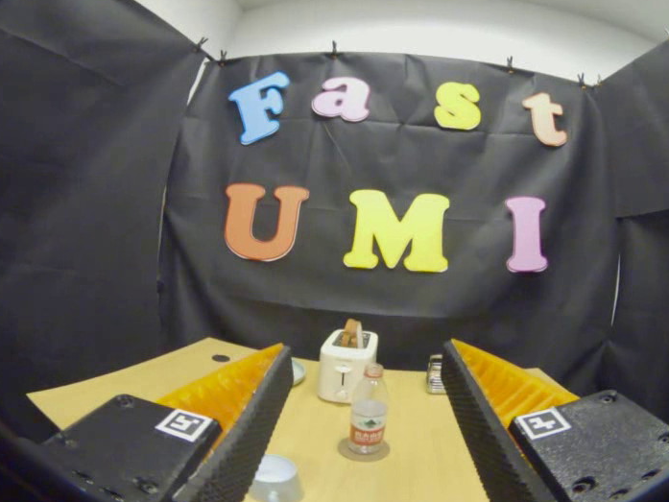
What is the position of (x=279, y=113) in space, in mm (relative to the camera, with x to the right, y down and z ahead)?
(-250, -671, 1227)

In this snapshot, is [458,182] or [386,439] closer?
[386,439]

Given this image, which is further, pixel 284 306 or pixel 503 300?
pixel 284 306

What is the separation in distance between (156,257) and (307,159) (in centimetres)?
77.5

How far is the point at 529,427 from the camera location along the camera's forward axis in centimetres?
6.3

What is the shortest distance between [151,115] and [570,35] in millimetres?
2362

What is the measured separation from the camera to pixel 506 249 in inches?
37.60

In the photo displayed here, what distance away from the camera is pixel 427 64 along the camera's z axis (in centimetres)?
112.5

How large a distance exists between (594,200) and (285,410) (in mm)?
1297

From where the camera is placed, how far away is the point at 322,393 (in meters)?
0.68

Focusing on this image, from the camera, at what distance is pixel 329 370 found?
67.6 centimetres

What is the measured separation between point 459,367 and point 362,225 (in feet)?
3.18

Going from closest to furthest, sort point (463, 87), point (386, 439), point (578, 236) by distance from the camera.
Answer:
point (386, 439)
point (578, 236)
point (463, 87)

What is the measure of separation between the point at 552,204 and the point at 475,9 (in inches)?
59.97

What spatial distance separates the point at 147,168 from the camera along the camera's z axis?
110.1 centimetres

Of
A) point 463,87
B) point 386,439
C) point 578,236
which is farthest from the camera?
point 463,87

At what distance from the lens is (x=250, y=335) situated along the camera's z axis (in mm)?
1103

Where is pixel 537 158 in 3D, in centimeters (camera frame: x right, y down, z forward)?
(76.6, -39.3, 97.0)

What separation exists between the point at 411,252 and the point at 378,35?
4.527 feet

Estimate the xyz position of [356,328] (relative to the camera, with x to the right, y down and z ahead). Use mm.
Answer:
(55, 238, 813)

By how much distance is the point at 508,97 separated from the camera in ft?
3.38

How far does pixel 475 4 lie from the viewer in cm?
120.4
